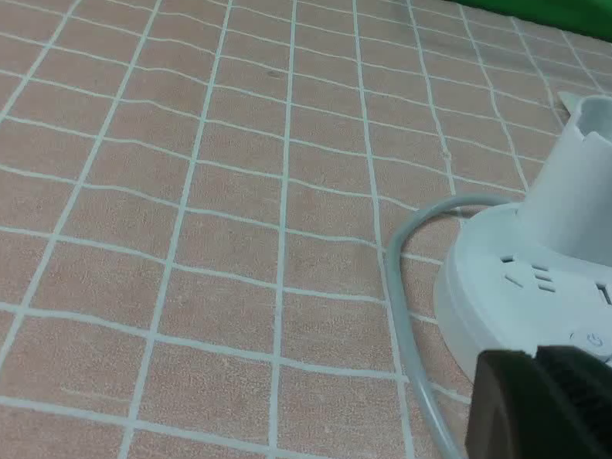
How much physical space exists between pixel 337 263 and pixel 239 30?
23.4 centimetres

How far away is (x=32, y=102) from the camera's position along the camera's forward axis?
35.9cm

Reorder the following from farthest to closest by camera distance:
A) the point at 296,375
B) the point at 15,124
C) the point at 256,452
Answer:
the point at 15,124
the point at 296,375
the point at 256,452

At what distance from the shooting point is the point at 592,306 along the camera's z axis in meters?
0.296

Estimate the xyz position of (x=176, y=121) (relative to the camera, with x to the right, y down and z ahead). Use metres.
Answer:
(-0.071, -0.059, 0.379)

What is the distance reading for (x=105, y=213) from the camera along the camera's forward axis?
30.9 centimetres

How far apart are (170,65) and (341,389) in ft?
0.805

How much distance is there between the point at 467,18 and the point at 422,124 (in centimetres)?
21.0

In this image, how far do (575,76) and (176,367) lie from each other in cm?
44.5

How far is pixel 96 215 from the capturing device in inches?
12.10

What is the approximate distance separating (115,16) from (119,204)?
0.636 ft

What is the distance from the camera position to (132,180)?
13.05 inches

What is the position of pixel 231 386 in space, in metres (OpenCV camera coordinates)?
(-0.027, 0.058, 0.256)

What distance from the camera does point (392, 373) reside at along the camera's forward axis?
0.920ft

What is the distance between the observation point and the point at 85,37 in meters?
0.426

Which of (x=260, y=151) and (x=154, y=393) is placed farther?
(x=260, y=151)

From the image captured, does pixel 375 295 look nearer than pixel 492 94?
Yes

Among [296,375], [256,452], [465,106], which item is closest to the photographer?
[256,452]

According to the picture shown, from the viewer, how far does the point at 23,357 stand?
0.794 ft

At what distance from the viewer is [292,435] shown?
0.810ft

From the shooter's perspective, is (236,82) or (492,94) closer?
(236,82)

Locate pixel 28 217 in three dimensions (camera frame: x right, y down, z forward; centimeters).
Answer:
(-11.9, -0.5, 29.5)

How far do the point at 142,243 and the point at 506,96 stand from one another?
31.8 centimetres
